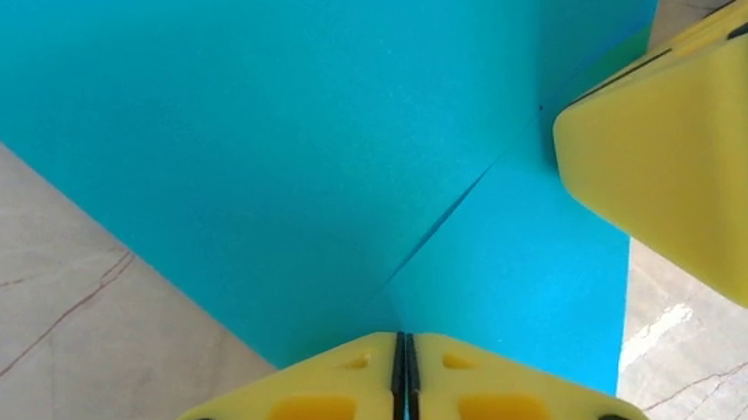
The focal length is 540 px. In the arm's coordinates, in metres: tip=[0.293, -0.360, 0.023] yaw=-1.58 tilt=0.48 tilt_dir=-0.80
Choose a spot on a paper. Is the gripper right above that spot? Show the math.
Paper: pixel (263, 43)
Going straight down, the gripper lands at: (399, 351)
Offset right in the picture ≈ -0.020 m
Offset up in the picture ≈ 0.054 m
Picture right, in the arm's axes = (cos(yaw), sin(yaw)) = (cos(-1.58), sin(-1.58)) = (-0.009, -1.000)
Picture up, in the arm's axes = (-sin(yaw), cos(yaw)) = (1.000, -0.009)
Move = offset right × picture right + offset up × picture up = -0.020 × (-0.009, -1.000) + 0.054 × (1.000, -0.009) = (0.054, 0.020) m
New position = tip + move = (0.293, -0.360) + (0.054, 0.020) = (0.347, -0.340) m
Length of the move = √(0.054² + 0.020²) = 0.058 m
Lined up (within 0.02 m)? 0.058 ≥ 0.02, so no
